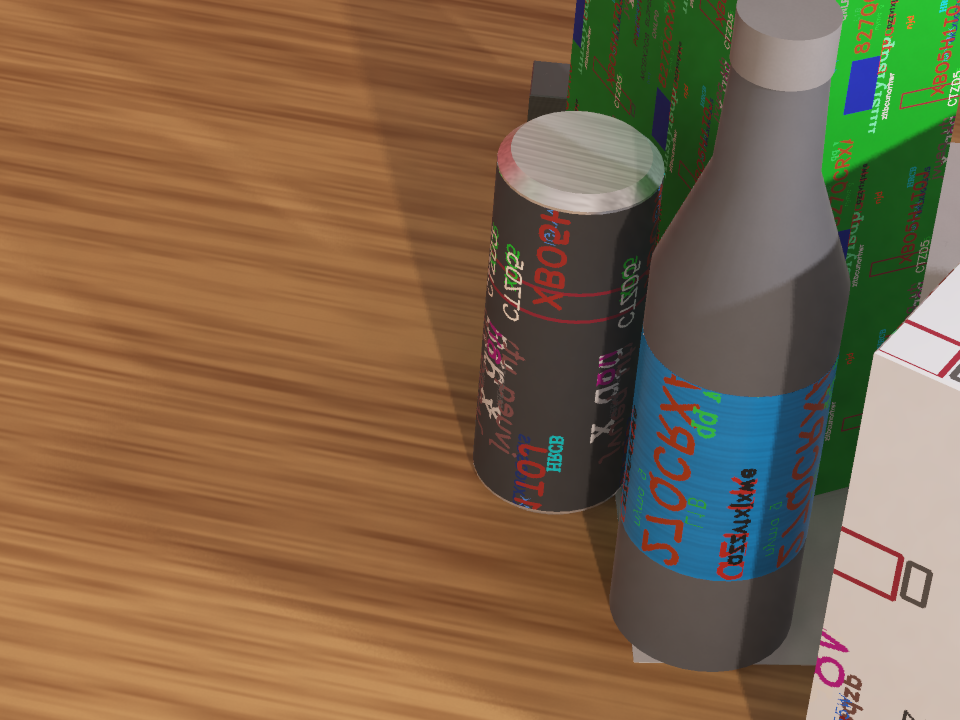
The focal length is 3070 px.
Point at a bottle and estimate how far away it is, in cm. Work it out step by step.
Position in the image: (737, 363)
Endpoints: (644, 320), (839, 345)
Span in the image = sqrt((839 - 644)**2 + (345 - 320)**2) = 197 px
Physical span ~ 5.9 cm
Distance from the camera = focal length * physical span / span in the image = 3070 * 5.9 / 197 = 91.9 cm
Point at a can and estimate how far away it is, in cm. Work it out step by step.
Position in the image: (565, 309)
Endpoints: (551, 514), (585, 112)
Span in the image = sqrt((585 - 551)**2 + (514 - 112)**2) = 403 px
Physical span ~ 13.9 cm
Distance from the camera = focal length * physical span / span in the image = 3070 * 13.9 / 403 = 105.9 cm
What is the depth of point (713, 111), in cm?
99.5
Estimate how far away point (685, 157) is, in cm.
102.1
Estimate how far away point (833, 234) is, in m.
0.90
